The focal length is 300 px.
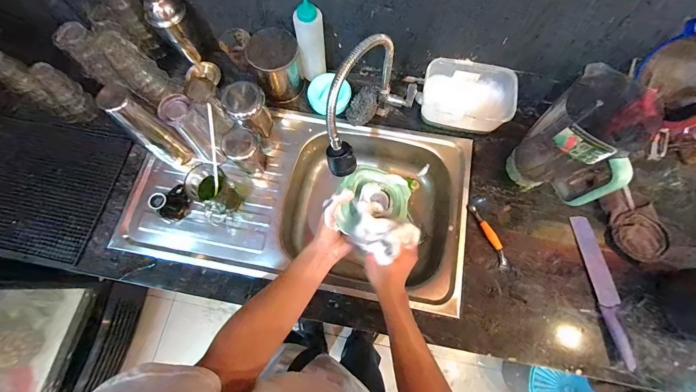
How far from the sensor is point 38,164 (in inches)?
27.19

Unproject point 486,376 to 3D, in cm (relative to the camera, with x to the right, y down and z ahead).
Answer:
(65.0, 84.8, 140.1)

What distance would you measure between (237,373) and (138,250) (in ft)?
1.34

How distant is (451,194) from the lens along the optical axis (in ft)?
2.22

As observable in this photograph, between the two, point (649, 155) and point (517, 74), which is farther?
point (517, 74)

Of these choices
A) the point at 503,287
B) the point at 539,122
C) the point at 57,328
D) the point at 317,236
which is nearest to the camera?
the point at 317,236

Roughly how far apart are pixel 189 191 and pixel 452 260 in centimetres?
54.5

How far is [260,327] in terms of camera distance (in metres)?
0.42

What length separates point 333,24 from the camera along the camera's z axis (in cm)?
65.0

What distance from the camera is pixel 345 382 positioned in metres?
0.52

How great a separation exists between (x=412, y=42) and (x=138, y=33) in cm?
63.9

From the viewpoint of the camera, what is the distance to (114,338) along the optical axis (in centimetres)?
122.1

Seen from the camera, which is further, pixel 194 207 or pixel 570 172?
pixel 194 207

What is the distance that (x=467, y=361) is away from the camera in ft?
4.46

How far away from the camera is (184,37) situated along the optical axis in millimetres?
716

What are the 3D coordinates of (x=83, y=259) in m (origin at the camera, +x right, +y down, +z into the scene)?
(-0.557, 0.134, 0.629)

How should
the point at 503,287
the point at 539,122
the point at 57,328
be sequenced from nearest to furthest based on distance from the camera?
1. the point at 539,122
2. the point at 503,287
3. the point at 57,328

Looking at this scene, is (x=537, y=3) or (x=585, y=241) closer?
(x=537, y=3)

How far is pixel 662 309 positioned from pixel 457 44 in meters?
0.69

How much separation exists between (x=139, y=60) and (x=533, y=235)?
0.87 metres

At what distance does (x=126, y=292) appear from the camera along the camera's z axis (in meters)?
1.22

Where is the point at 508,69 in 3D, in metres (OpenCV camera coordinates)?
(0.354, -0.280, 0.657)

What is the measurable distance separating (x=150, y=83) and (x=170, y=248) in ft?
1.12
